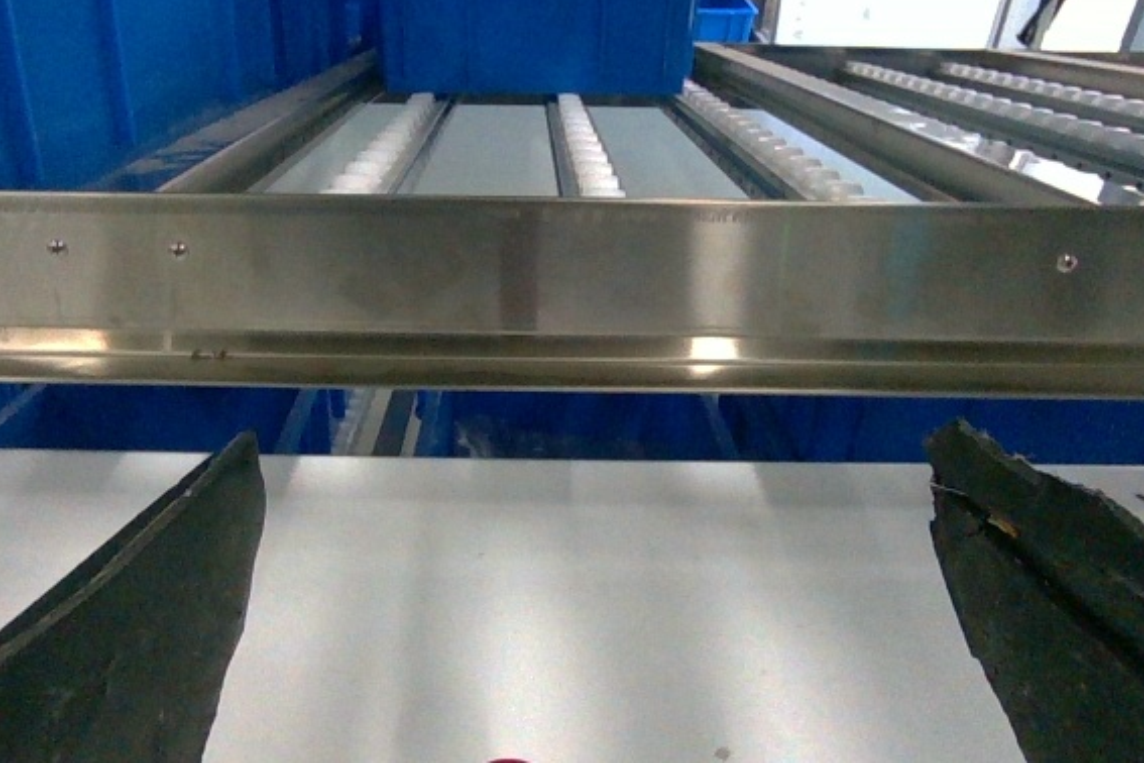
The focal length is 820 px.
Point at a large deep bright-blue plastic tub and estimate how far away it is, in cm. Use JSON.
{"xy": [497, 5], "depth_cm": 81.0}
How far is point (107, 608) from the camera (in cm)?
7.3
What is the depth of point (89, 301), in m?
0.38
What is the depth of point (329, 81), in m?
0.76
